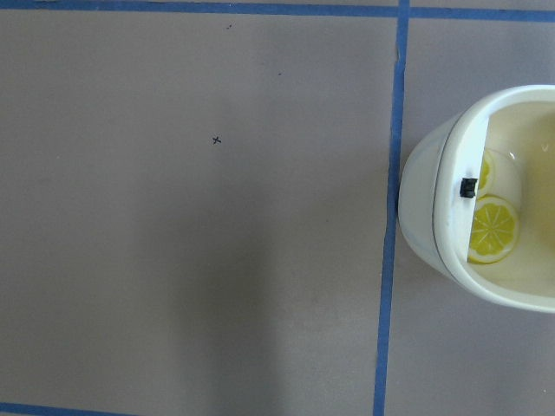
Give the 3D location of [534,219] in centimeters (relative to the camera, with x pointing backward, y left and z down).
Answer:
(-35.3, -22.6, 1.2)

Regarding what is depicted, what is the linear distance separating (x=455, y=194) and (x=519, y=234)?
0.560 ft

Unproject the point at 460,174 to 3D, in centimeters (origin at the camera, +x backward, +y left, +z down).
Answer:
(-23.9, -10.8, -1.9)

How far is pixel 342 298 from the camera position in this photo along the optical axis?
0.38m

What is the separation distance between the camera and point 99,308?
1.278 feet

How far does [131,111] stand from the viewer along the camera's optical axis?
1.254 ft

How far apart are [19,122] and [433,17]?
1.325 ft

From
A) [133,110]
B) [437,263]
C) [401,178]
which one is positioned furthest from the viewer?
[133,110]

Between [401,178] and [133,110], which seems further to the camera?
[133,110]

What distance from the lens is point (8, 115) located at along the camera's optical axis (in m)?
0.39

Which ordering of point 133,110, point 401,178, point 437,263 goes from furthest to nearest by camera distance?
1. point 133,110
2. point 401,178
3. point 437,263

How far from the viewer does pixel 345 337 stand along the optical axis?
0.38m

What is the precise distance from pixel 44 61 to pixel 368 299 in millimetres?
384

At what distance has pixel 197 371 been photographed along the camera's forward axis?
38.7 centimetres

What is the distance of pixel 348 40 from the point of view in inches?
14.62

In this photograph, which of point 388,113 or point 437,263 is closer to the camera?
point 437,263

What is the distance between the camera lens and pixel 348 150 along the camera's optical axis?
14.74 inches

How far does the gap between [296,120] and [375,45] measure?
100 millimetres

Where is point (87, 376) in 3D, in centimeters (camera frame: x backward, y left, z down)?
(-39.2, 18.8, 16.7)

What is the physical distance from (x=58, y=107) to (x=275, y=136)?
0.21m

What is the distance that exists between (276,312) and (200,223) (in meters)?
0.11

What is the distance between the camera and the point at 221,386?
1.268ft

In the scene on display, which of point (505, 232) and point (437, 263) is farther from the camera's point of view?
point (505, 232)
